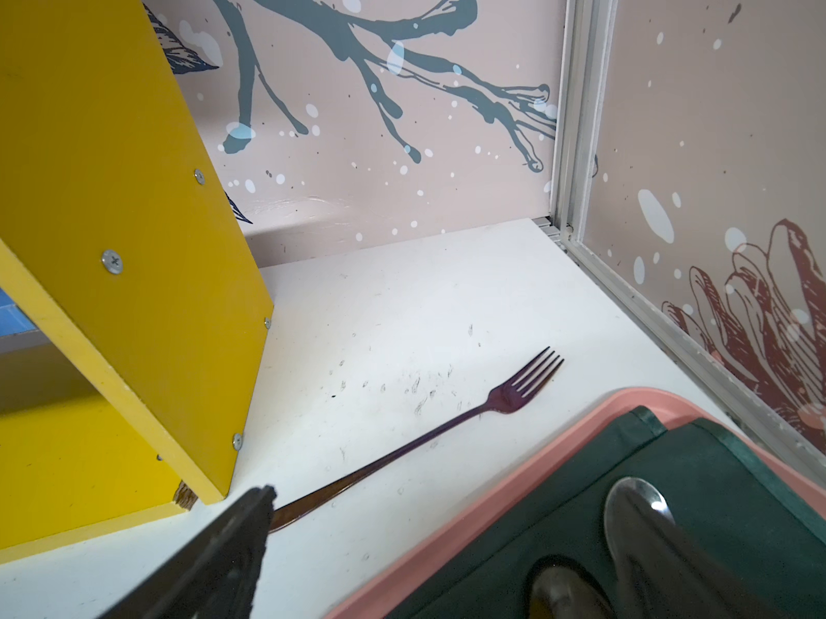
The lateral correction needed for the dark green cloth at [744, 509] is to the right.
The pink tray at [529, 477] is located 4.9 inches from the end effector's fingertips.
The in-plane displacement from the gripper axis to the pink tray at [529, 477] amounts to 2.1 inches to the right and 3.3 inches down.
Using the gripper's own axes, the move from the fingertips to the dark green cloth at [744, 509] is 6.0 inches to the right, 2.9 inches down and 2.0 inches forward.
